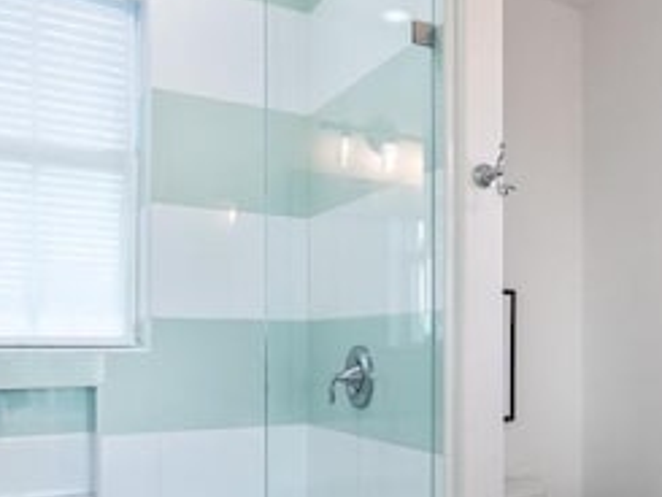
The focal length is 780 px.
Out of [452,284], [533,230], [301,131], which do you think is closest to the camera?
[452,284]

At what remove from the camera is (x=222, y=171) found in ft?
8.17

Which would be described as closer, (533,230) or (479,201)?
(479,201)

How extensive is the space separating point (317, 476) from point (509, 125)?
1.44 m

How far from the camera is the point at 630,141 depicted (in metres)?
2.73

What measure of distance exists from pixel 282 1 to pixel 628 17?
130 cm

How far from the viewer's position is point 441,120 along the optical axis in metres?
1.80

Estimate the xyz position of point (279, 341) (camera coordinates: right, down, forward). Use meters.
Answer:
(-0.13, 0.27, 2.27)

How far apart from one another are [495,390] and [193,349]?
104cm

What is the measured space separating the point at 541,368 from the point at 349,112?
1286 mm

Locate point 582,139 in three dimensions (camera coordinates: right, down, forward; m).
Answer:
(0.99, -0.44, 2.98)

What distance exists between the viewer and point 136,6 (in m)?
2.54

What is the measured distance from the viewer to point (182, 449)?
7.81ft

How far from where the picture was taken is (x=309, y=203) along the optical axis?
2240mm

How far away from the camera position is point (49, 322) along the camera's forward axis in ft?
7.74

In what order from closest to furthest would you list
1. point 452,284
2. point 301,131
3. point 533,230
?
point 452,284, point 301,131, point 533,230

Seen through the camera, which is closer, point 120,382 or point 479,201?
point 479,201

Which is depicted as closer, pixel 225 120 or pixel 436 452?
pixel 436 452

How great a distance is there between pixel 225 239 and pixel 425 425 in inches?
37.7

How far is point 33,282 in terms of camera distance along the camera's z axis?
237cm

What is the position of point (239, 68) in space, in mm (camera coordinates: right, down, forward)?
(-241, -525, 2547)

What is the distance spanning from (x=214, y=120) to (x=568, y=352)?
4.89ft

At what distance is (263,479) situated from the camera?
7.99 feet
